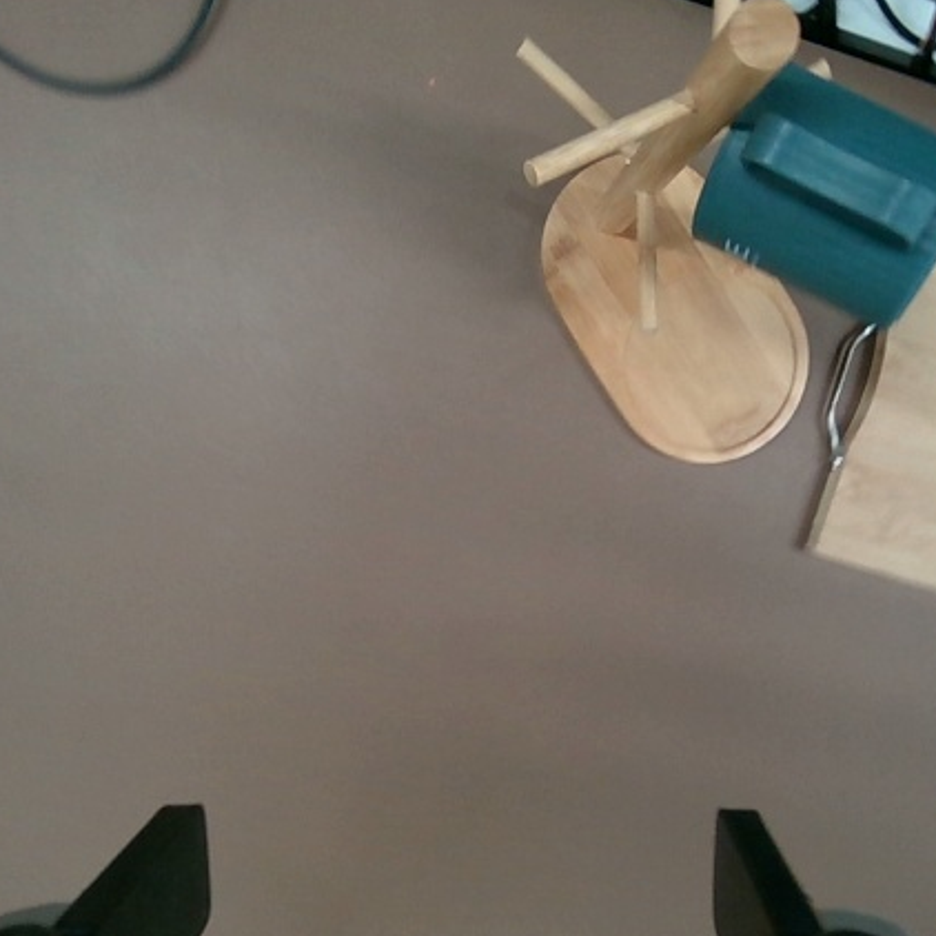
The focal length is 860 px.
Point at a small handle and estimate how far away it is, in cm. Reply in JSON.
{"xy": [810, 165], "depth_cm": 32.0}
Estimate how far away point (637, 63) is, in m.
0.561
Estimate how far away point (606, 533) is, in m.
0.604
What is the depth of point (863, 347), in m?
0.595
